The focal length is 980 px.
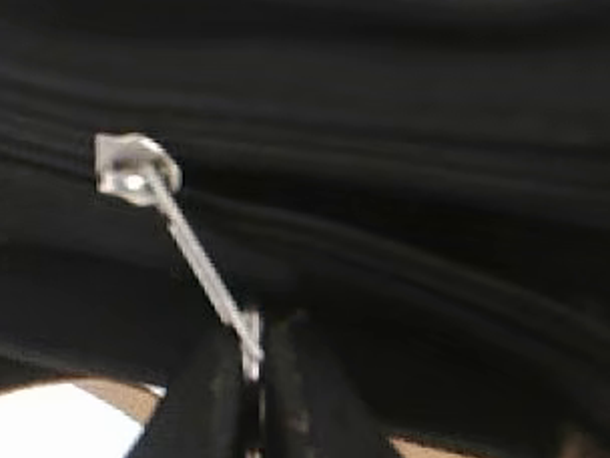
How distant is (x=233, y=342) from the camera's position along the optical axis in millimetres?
111

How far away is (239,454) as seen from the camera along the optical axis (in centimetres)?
9.7

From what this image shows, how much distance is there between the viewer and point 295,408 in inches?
3.79

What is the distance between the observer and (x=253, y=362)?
0.353ft

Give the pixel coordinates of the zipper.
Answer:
(149, 185)

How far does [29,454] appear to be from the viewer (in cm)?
36.1
